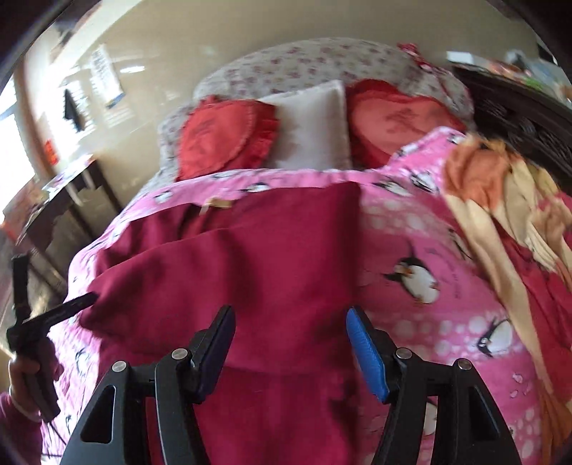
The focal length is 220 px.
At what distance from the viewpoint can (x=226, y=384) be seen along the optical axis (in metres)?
0.15

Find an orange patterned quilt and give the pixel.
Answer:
(507, 200)

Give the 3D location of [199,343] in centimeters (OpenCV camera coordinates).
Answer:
(-3.6, 3.7, 8.1)

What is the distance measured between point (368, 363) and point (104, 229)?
2.39 m

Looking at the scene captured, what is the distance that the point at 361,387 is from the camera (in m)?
0.14

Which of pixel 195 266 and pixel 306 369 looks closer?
pixel 306 369

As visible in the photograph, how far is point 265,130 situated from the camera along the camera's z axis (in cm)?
53.0

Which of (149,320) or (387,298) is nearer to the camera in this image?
(387,298)

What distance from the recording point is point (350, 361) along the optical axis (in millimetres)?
138

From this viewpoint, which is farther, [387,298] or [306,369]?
[387,298]

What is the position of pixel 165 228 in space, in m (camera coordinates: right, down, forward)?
(-0.167, -0.033, 0.268)

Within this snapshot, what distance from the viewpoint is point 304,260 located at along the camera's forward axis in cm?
18.1

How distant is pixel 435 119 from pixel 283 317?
0.70 meters

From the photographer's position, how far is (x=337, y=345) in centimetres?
14.3

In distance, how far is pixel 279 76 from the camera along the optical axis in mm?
586

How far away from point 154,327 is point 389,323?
0.734ft

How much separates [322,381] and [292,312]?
0.06 m

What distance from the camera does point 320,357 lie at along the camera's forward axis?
0.14 m
